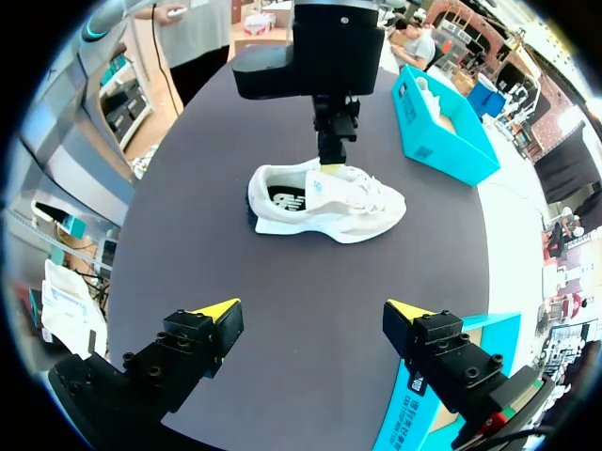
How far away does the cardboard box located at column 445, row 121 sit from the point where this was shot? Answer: about 58 centimeters
